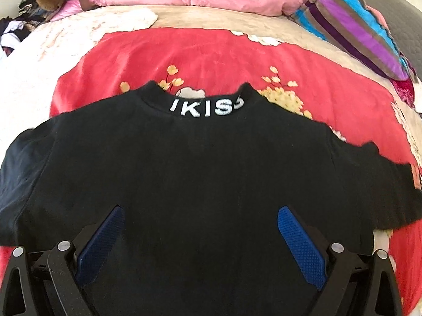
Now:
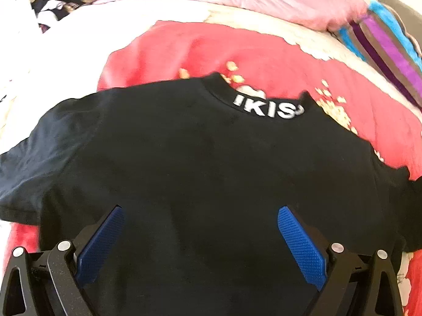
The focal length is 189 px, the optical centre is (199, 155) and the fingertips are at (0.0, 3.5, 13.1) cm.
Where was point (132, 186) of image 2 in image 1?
[84, 200]
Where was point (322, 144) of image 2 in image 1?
[265, 133]
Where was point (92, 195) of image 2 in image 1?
[54, 213]
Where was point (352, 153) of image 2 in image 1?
[303, 139]
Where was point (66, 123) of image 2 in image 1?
[27, 153]
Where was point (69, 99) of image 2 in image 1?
[27, 130]
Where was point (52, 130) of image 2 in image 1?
[17, 160]
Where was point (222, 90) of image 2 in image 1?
[157, 98]
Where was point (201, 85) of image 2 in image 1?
[137, 97]
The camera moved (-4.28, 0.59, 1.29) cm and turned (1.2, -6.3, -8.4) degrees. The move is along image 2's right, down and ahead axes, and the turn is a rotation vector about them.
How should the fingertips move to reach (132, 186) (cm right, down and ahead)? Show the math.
Same point in image 1: (84, 200)
Lens distortion: too large to triangulate
Depth by eye ~ 15.3 cm
Right of the camera ~ -5.7 cm
Down from the camera ~ 2.6 cm
Offset = (right, down, depth) - fingertips = (-5.7, 2.6, 15.3) - (0.0, 3.5, 13.1) = (-5.7, -0.9, 2.2) cm
Between the fingers? no
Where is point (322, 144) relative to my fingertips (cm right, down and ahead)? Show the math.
Same point in image 1: (265, 133)
Lens distortion: too large to triangulate
Depth by eye ~ 19.1 cm
Right of the camera ~ 14.7 cm
Down from the camera ~ -1.4 cm
Offset = (right, down, depth) - fingertips = (14.7, -1.4, 19.1) - (0.0, 3.5, 13.1) = (14.7, -4.9, 6.0) cm
Between the fingers? no
